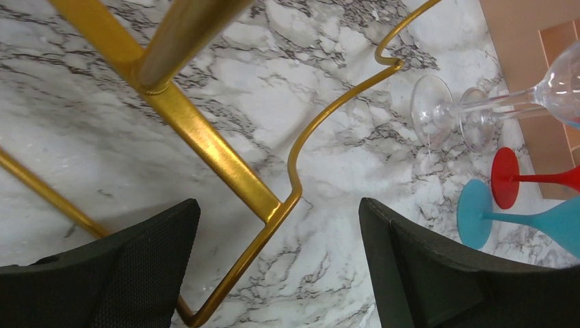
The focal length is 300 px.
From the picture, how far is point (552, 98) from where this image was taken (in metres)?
0.195

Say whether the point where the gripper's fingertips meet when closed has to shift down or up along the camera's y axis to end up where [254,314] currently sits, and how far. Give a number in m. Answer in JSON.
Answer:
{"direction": "down", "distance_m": 0.067}

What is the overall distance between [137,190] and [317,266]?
11.9 centimetres

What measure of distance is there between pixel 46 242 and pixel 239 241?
0.281 feet

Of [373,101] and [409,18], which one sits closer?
[373,101]

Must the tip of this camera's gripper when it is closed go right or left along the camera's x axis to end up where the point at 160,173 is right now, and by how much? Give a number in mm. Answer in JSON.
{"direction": "left", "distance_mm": 58}

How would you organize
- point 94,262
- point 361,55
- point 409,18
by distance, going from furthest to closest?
point 409,18 > point 361,55 > point 94,262

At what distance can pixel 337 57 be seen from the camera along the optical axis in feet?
0.685

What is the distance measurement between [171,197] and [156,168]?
0.052 ft

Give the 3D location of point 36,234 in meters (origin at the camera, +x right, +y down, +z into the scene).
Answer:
(-0.104, 0.027, 0.118)

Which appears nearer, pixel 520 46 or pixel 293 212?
pixel 293 212

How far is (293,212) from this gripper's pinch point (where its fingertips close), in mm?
39

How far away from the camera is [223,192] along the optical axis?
0.162 metres

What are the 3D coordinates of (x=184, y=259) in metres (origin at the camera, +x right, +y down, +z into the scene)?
(-0.047, 0.039, 0.127)

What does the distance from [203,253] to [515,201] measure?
38.5 cm

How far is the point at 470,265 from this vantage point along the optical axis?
6.6 centimetres

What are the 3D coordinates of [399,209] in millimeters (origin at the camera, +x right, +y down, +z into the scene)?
(88, 35, 244)

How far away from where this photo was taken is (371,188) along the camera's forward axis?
22.6 cm

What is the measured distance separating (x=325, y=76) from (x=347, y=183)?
0.076 metres

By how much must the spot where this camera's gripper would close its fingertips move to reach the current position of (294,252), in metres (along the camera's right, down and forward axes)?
(0.008, 0.035, 0.038)

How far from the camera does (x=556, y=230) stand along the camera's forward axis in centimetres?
24.3

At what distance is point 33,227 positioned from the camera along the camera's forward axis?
4.65 inches

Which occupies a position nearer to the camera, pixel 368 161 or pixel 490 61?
pixel 368 161

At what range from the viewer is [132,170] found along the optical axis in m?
0.138

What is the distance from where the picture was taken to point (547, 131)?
0.364 m

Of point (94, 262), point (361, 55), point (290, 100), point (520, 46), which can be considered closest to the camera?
point (94, 262)

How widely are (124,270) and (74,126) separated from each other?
0.259ft
